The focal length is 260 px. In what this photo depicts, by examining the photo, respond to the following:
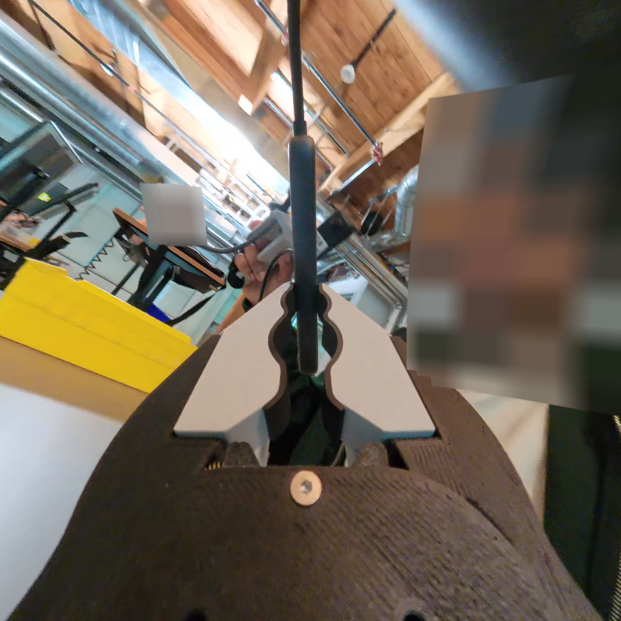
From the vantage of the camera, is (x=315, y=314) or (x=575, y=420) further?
(x=575, y=420)

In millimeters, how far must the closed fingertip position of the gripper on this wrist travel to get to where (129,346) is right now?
390

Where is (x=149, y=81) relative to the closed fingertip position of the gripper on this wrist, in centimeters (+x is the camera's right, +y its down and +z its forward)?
(-204.1, -288.8, 315.2)

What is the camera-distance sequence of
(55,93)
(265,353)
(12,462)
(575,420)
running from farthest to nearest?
(55,93)
(575,420)
(12,462)
(265,353)

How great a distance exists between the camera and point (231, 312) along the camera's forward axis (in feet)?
9.828

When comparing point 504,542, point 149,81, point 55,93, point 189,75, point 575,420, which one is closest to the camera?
point 504,542

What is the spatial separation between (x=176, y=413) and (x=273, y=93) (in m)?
3.810

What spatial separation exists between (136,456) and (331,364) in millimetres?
56

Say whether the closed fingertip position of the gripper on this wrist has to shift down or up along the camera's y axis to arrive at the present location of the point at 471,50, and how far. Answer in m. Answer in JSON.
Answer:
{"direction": "up", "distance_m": 0.305}

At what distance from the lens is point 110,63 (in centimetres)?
378.3

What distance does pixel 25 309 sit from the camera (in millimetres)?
347

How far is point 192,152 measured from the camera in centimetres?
462.3

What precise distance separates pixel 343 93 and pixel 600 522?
10.815 ft

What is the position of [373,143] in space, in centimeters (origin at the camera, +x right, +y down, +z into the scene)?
(52.9, -139.9, 218.1)

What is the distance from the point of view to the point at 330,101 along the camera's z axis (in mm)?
2704

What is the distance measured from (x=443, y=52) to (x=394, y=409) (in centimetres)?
57.6

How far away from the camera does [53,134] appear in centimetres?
95.2

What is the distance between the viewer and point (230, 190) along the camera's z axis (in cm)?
460.5

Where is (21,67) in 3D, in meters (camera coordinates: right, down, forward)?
(-4.386, -3.690, 3.950)

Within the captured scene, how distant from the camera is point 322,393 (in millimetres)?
427

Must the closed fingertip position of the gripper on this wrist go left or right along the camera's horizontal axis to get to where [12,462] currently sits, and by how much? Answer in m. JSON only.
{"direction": "left", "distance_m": 0.196}

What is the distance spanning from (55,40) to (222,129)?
3451mm

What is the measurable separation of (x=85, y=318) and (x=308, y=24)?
10.106 ft

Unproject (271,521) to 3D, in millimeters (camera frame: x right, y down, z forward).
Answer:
(-7, 37, 46)

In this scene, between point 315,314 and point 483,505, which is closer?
point 483,505

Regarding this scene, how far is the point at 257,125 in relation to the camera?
103.00 inches

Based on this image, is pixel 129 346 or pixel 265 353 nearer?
pixel 265 353
